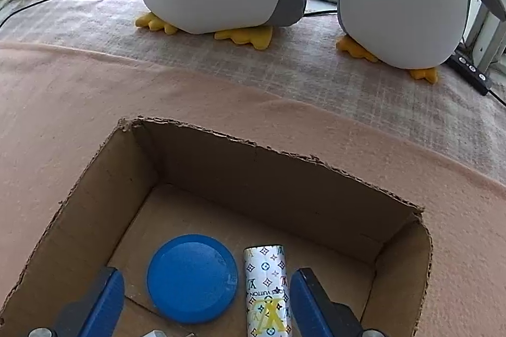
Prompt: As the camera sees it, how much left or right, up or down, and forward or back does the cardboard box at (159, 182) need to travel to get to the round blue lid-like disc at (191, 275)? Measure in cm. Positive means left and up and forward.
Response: [-2, -5, -5]

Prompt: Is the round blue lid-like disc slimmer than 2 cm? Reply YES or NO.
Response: NO

